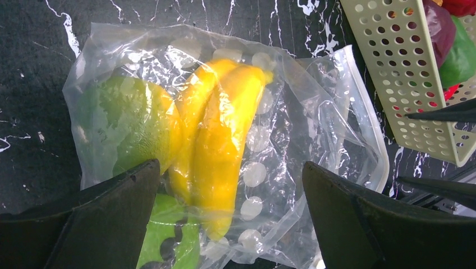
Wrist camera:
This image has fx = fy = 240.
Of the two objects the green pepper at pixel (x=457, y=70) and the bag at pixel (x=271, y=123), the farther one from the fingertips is the green pepper.
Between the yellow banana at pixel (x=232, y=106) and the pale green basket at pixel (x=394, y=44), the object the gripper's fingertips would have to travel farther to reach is the pale green basket.
